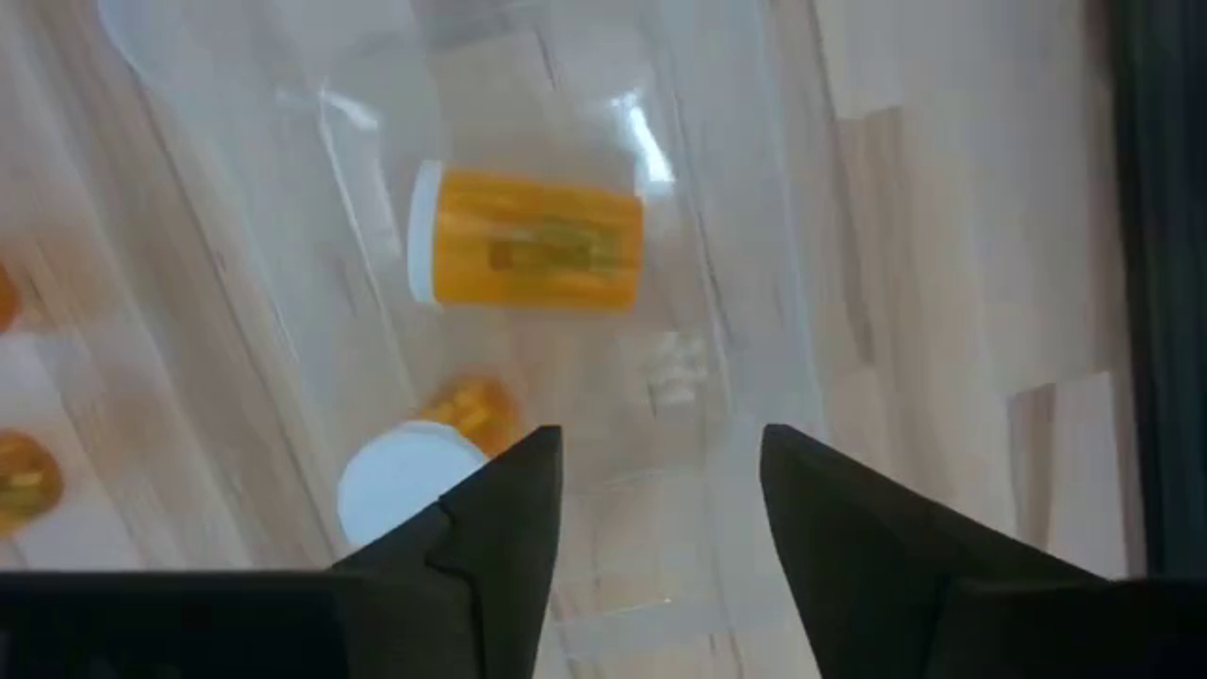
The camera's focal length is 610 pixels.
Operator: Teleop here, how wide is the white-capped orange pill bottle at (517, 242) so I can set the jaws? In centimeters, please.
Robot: ~4.2 centimeters
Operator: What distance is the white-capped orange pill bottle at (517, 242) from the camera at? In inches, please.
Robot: ~7.2 inches
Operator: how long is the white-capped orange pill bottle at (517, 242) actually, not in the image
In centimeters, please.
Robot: ~6.9 centimeters
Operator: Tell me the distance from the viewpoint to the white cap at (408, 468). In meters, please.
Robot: ~0.166 meters
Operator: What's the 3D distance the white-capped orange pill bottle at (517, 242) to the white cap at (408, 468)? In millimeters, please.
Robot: ~71 millimeters
